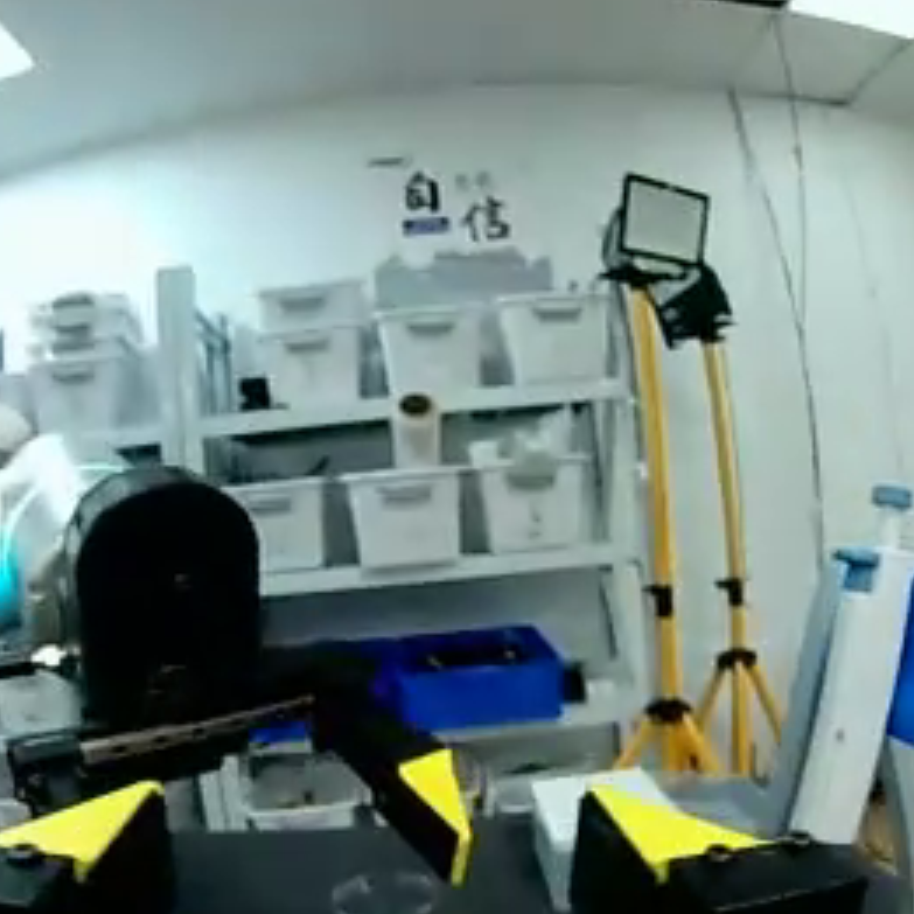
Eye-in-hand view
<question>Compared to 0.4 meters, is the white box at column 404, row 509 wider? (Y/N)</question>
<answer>N.</answer>
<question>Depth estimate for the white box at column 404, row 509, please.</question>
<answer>1.77 meters.</answer>
